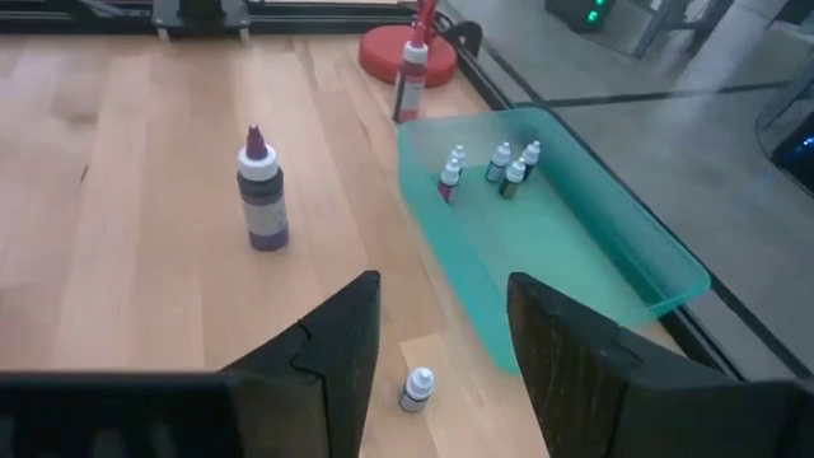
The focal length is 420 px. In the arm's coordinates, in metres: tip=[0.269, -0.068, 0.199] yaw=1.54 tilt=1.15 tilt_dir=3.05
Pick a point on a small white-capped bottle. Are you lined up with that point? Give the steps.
Small white-capped bottle: at (513, 178)
Going straight down, the gripper lands: below the picture
Gap right in the picture ≈ 0.125 m
Gap up in the picture ≈ 0.285 m
Picture right, in the arm's axes = (cos(yaw), sin(yaw)) = (cos(1.54), sin(1.54)) = (0.031, 1.000)
Picture up, in the arm's axes = (-sin(yaw), cos(yaw)) = (-1.000, 0.031)
Move = gap right × picture right + gap up × picture up = 0.125 × (0.031, 1.000) + 0.285 × (-1.000, 0.031) = (-0.281, 0.134) m
Goal = tip + move = (0.269, -0.068) + (-0.281, 0.134) = (-0.012, 0.066) m
Length of the move = √((-0.281)² + 0.134²) = 0.311 m
Lined up (within 0.02 m)? 0.311 ≥ 0.02, so no
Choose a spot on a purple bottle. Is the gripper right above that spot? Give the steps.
Purple bottle: at (258, 169)
Going straight down, the gripper lands: below the picture
Gap right in the picture ≈ -0.106 m
Gap up in the picture ≈ 0.181 m
Picture right, in the arm's axes = (cos(yaw), sin(yaw)) = (cos(1.54), sin(1.54)) = (0.031, 1.000)
Picture up, in the arm's axes = (-sin(yaw), cos(yaw)) = (-1.000, 0.031)
Move = gap right × picture right + gap up × picture up = -0.106 × (0.031, 1.000) + 0.181 × (-1.000, 0.031) = (-0.184, -0.100) m
Goal = tip + move = (0.269, -0.068) + (-0.184, -0.100) = (0.085, -0.168) m
Length of the move = √((-0.184)² + (-0.100)²) = 0.209 m
Lined up (within 0.02 m)? 0.209 ≥ 0.02, so no
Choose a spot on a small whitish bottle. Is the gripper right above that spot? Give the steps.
Small whitish bottle: at (420, 386)
Going straight down, the gripper lands: below the picture
Gap right in the picture ≈ 0.022 m
Gap up in the picture ≈ 0.056 m
Picture right, in the arm's axes = (cos(yaw), sin(yaw)) = (cos(1.54), sin(1.54)) = (0.031, 1.000)
Picture up, in the arm's axes = (-sin(yaw), cos(yaw)) = (-1.000, 0.031)
Move = gap right × picture right + gap up × picture up = 0.022 × (0.031, 1.000) + 0.056 × (-1.000, 0.031) = (-0.055, 0.024) m
Goal = tip + move = (0.269, -0.068) + (-0.055, 0.024) = (0.214, -0.044) m
Length of the move = √((-0.055)² + 0.024²) = 0.060 m
Lined up (within 0.02 m)? 0.060 ≥ 0.02, so no
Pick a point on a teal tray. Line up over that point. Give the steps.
Teal tray: at (572, 234)
Going straight down, the gripper lands: below the picture
Gap right in the picture ≈ 0.194 m
Gap up in the picture ≈ 0.242 m
Picture right, in the arm's axes = (cos(yaw), sin(yaw)) = (cos(1.54), sin(1.54)) = (0.031, 1.000)
Picture up, in the arm's axes = (-sin(yaw), cos(yaw)) = (-1.000, 0.031)
Move = gap right × picture right + gap up × picture up = 0.194 × (0.031, 1.000) + 0.242 × (-1.000, 0.031) = (-0.236, 0.202) m
Goal = tip + move = (0.269, -0.068) + (-0.236, 0.202) = (0.033, 0.134) m
Length of the move = √((-0.236)² + 0.202²) = 0.311 m
Lined up to begin with (within 0.02 m)? 0.311 ≥ 0.02, so no
